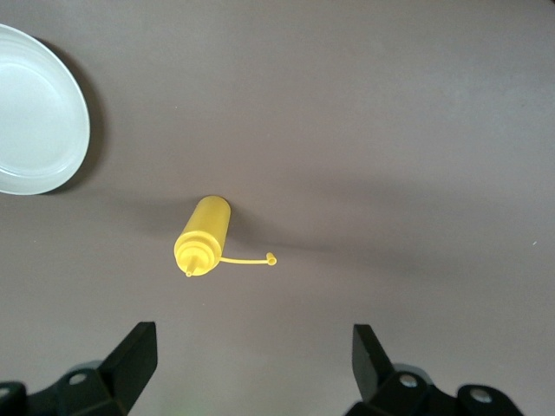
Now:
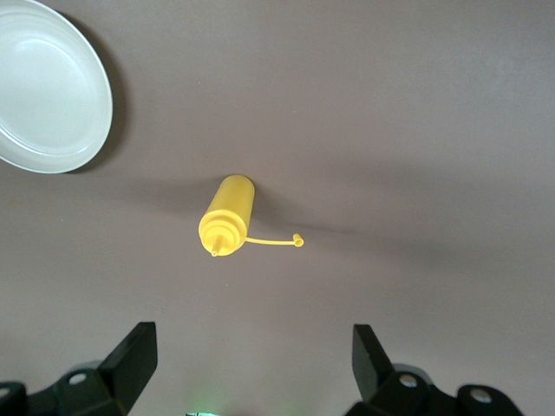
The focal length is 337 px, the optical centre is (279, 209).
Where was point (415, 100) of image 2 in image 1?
[382, 125]
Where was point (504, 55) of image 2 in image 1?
[459, 85]
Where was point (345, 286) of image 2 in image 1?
[320, 303]
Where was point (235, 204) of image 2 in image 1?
[210, 224]
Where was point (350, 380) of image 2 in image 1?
[327, 396]
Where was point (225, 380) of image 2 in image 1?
[203, 402]
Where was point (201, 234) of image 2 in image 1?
[176, 254]
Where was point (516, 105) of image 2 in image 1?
[473, 130]
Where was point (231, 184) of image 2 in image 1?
[207, 205]
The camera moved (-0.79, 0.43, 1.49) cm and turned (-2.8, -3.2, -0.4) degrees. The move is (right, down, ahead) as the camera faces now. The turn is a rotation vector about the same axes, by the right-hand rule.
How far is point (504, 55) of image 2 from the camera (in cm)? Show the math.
Same point in image 1: (459, 85)
Lens distortion: small
Without the rotation = (459, 85) rotated by (2.8, 3.2, 0.4) degrees = (489, 63)
Shift in x = 489 − 504 = -15 px
Pixels from centre = 489 − 279 = 210 px
Depth = (focal length × move right − pixels from centre × move ahead) / shift = (337 × (-0.79) − 210 × 1.49) / (-15) = (-266.23 − 312.9) / (-15) = -579.13 / (-15) = 38.6 cm
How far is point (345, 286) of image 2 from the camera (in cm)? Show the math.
Same point in image 1: (320, 303)
Lens distortion: small
Without the rotation = (320, 303) rotated by (2.8, 3.2, 0.4) degrees = (338, 287)
Shift in x = 338 − 345 = -7 px, too small to triangulate
Estimated depth ≈ 51.0 cm
